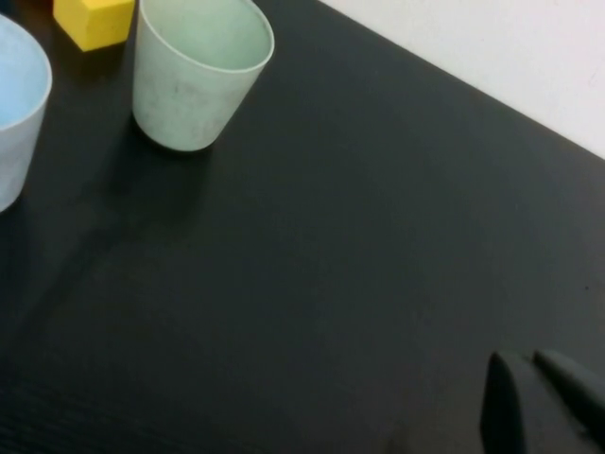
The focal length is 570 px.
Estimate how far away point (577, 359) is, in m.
0.440
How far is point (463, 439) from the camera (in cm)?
36.0
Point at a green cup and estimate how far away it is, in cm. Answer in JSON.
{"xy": [198, 71], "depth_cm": 31.7}
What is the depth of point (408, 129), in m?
0.514
